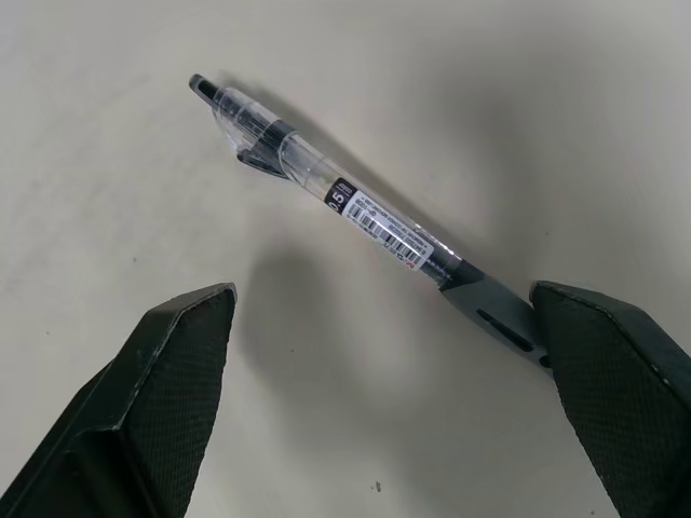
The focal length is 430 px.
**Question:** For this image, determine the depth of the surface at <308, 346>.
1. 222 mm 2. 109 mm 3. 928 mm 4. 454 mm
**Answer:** 2.

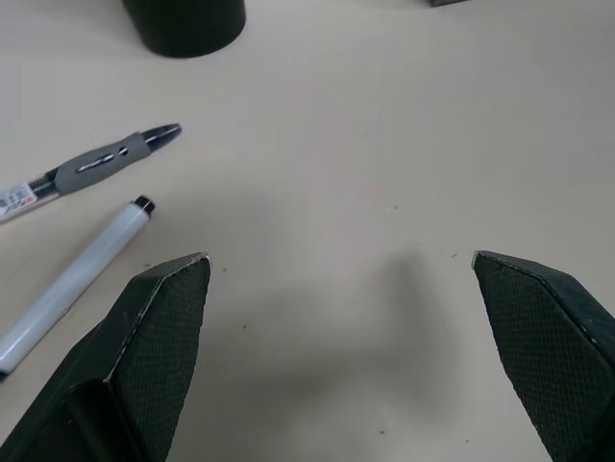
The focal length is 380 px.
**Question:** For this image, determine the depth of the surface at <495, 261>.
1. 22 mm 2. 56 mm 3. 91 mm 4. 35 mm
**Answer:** 3.

